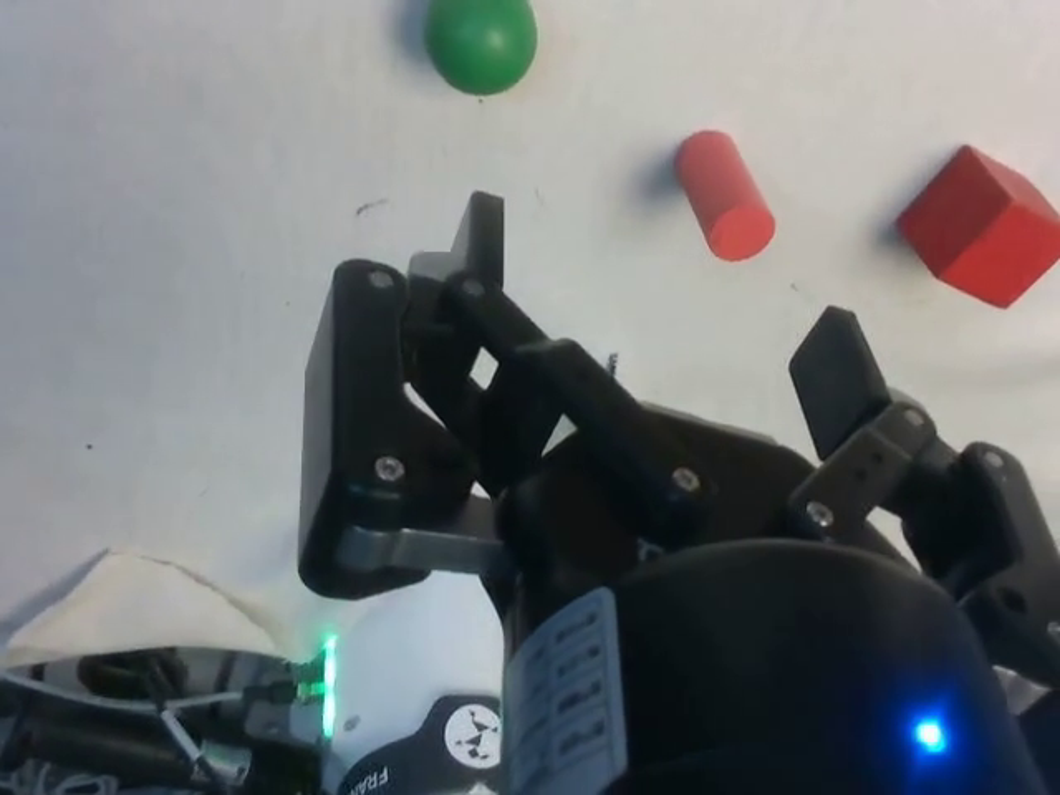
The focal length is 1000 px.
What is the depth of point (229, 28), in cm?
39.9
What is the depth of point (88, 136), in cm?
42.3
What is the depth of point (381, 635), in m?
0.59
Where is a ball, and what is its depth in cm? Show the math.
Position in the image: (482, 42)
Endpoints: (426, 48), (535, 48)
Size in the image = 535 − 426 = 109 px
Actual size ≈ 4.1 cm
Depth = focal length × actual size ÷ size in the image = 1000 × 4.1 ÷ 109 = 37.6 cm
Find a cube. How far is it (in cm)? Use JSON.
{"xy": [979, 222], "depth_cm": 46.4}
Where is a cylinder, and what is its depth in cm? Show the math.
Position in the image: (724, 196)
Endpoints: (694, 210), (752, 181)
Size in the image = √((752 − 694)² + (210 − 181)²) = 65 px
Actual size ≈ 2.7 cm
Depth = focal length × actual size ÷ size in the image = 1000 × 2.7 ÷ 65 = 41.5 cm
